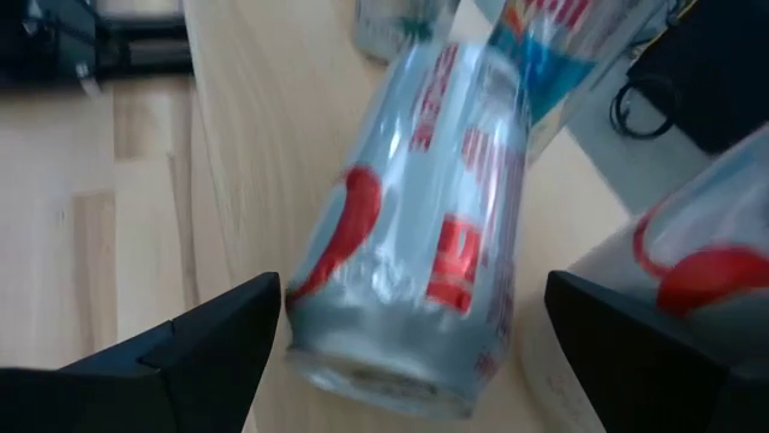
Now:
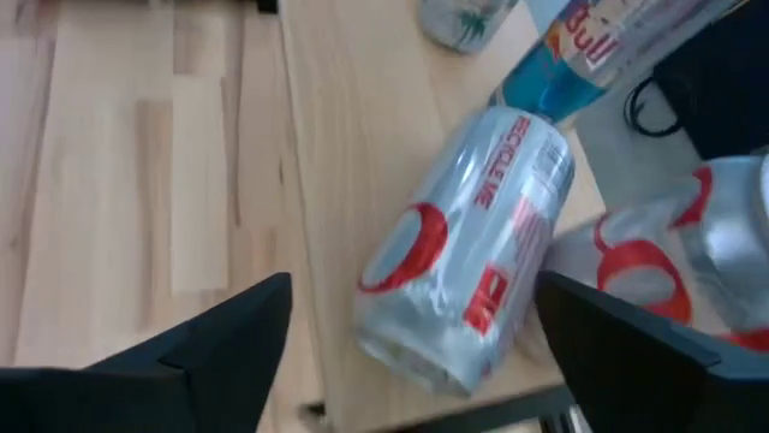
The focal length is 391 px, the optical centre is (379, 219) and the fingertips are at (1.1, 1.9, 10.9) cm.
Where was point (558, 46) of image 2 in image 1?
[517, 20]
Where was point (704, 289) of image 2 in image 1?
out of view
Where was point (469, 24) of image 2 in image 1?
[412, 31]
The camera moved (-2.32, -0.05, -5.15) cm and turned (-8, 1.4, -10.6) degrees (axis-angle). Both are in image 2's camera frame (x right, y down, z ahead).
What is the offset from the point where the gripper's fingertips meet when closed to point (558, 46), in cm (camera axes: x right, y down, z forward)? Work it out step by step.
Match in image 1: (517, 20)
Lens distortion: small
Without the rotation = (517, 20) rotated by (8, -1.4, 10.6) degrees = (559, -20)
Disparity in y = -20 − 46 = -66 px
Pixels from centre = -20 − 219 = -239 px
Depth = (focal length × move down − pixels from centre × move ahead) / disparity = (391 × (-0.05) − (-239) × (-5.15)) / (-66) = (-19.55 − 1230.85) / (-66) = -1250.4 / (-66) = 18.9 cm
Right of the camera = (x − centre x) × depth / focal length = (558 − 379) × 18.9 / 391 = 8.7 cm
Down from the camera = (y − centre y) × depth / focal length = (46 − 219) × 18.9 / 391 = -8.4 cm
From the fingertips = (right, down, depth) − fingertips = (8.7, -8.4, 18.9) − (1.1, 1.9, 10.9) = (7.6, -10.3, 8.0) cm
Between the fingers? no
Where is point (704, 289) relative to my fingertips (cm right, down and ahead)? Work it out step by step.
Match in image 1: out of view, so can't triangulate
Depth by eye ≈ 11.2 cm
Right of the camera = (x − centre x) × depth / focal length = (704 − 379) × 11.2 / 391 = 9.3 cm
Down from the camera = (y − centre y) × depth / focal length = (289 − 219) × 11.2 / 391 = 2.0 cm
From the fingertips = (right, down, depth) − fingertips = (9.3, 2.0, 11.2) − (1.1, 1.9, 10.9) = (8.2, 0.1, 0.3) cm
Between the fingers? no
